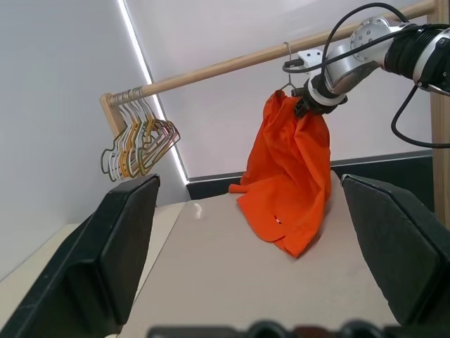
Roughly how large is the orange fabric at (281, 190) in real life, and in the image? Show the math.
Real size ≈ 24.7 cm
Opposite edges: (261, 238), (314, 115)
Size in the image = √((314 - 261)² + (238 - 115)²) = 134 px
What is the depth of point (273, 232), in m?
0.490
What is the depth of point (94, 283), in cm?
6.3
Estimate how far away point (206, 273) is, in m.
0.443
